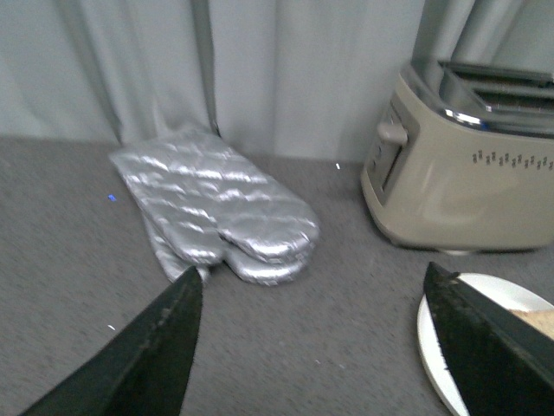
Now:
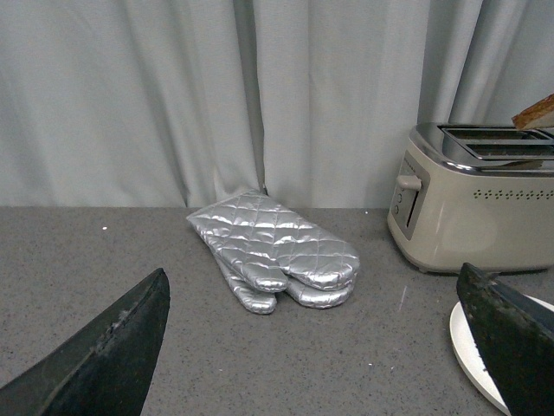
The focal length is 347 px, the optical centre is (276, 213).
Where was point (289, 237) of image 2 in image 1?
[236, 192]
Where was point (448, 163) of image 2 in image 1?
[446, 112]
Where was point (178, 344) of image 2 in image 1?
[72, 324]
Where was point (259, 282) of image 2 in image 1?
[184, 250]
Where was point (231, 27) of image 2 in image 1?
out of view
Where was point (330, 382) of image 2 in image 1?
[261, 384]
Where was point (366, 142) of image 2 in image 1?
[345, 77]
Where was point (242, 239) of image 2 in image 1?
[176, 190]
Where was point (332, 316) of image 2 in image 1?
[278, 295]
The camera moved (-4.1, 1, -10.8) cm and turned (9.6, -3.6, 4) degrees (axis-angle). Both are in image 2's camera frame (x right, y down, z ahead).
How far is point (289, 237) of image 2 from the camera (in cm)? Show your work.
In image 1: (236, 192)
Lens distortion: small
Corrected for the turn = (236, 192) rotated by (-9.6, 3.6, -4) degrees = (259, 252)
Parallax in x = 259 − 289 = -30 px
Pixels from centre = 259 − 276 = -17 px
Depth = (focal length × move right − pixels from centre × move ahead) / parallax = (347 × (-4.1) − (-17) × (-10.8)) / (-30) = (-1422.7 − 183.6) / (-30) = -1606.3 / (-30) = 53.5 cm
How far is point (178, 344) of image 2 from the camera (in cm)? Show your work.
In image 1: (72, 324)
Lens distortion: small
Corrected for the turn = (72, 324) rotated by (-9.6, 3.6, -4) degrees = (97, 401)
Parallax in x = 97 − 178 = -81 px
Pixels from centre = 97 − 276 = -179 px
Depth = (focal length × move right − pixels from centre × move ahead) / parallax = (347 × (-4.1) − (-179) × (-10.8)) / (-81) = (-1422.7 − 1933.2) / (-81) = -3355.9 / (-81) = 41.4 cm
